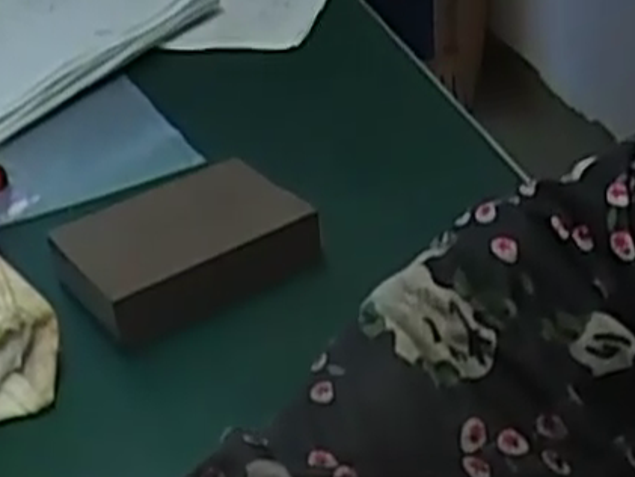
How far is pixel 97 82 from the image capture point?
2.162 feet

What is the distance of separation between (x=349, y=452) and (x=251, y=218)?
0.636 feet

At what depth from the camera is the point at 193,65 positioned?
2.305 feet

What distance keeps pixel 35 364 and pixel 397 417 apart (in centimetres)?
17.9

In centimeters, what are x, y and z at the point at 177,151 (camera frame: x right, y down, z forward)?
(-7.3, -4.5, 56.0)

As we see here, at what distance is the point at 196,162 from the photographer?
553 millimetres

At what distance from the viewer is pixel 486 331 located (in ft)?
0.954

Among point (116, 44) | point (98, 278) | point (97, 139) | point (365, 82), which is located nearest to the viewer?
point (98, 278)

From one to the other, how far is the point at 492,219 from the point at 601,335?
0.159 ft

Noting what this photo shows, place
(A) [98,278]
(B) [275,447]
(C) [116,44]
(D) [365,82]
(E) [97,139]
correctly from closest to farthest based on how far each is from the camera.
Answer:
(B) [275,447] → (A) [98,278] → (E) [97,139] → (C) [116,44] → (D) [365,82]

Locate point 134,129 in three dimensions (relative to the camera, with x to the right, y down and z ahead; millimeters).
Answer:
(-101, -61, 594)

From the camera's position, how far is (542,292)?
30.0cm

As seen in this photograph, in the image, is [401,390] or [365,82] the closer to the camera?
[401,390]

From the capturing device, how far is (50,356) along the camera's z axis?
15.96 inches

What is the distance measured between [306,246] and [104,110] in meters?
0.225

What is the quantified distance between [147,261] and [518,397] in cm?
18.2

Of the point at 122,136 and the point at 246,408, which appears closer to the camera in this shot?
the point at 246,408

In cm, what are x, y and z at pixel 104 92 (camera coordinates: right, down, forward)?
(-12.9, -8.8, 65.0)

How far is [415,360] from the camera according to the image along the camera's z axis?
0.947 ft

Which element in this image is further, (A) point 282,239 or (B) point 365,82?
(B) point 365,82

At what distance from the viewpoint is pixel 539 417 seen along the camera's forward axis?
28.6cm

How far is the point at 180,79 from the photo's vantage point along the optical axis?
69.9 centimetres

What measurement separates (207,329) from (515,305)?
179mm
